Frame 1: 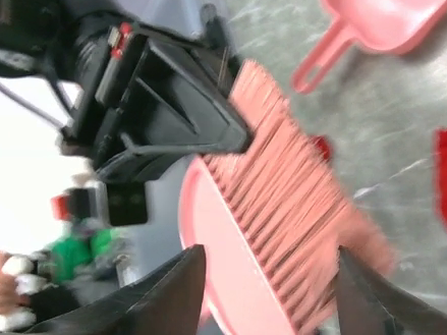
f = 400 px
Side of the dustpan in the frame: right.
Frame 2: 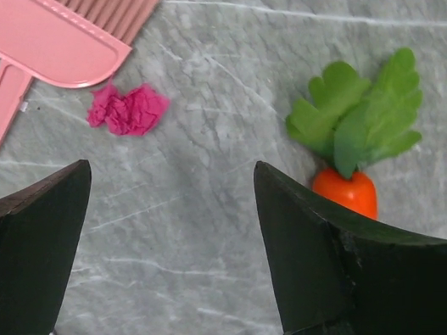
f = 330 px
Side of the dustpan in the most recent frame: left.
